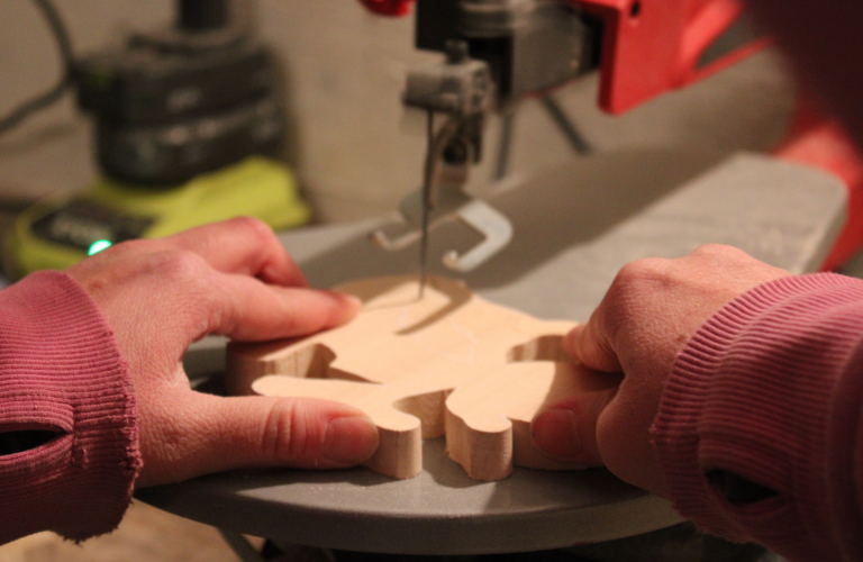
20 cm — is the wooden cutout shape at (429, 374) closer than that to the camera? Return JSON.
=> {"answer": false}
